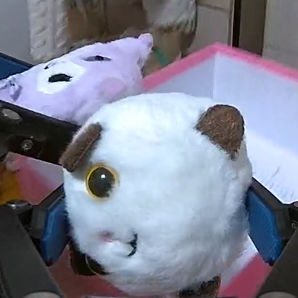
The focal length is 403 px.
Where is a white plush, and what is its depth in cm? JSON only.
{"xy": [159, 190], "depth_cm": 10.3}
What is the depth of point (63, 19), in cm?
110.0
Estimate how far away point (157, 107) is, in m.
0.12
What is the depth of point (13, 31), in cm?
162.5
